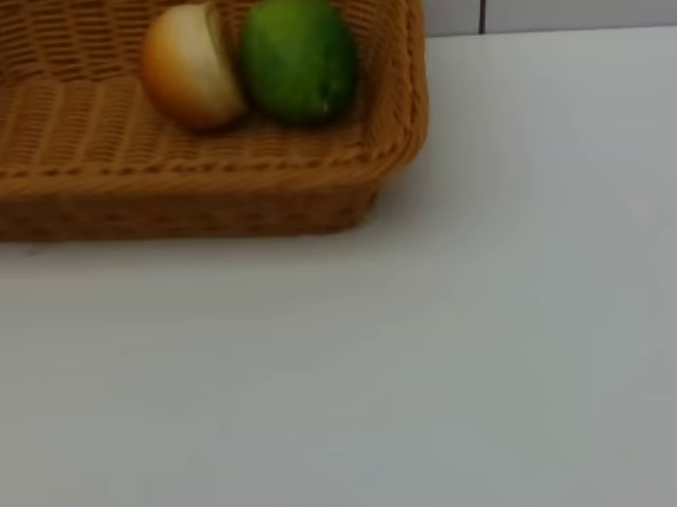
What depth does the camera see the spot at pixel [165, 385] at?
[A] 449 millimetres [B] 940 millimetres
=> A
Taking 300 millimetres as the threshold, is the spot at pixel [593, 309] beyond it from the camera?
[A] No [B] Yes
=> B
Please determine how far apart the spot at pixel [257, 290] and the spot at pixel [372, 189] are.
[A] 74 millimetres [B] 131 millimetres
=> A
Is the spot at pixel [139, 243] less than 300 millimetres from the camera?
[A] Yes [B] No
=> B
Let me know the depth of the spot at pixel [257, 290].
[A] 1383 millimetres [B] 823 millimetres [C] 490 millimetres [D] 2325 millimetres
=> C
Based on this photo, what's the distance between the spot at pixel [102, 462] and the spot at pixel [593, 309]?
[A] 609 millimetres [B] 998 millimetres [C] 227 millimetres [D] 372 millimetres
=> C
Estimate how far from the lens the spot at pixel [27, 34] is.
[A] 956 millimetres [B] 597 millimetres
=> B
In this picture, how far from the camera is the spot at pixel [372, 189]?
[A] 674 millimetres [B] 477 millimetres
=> B
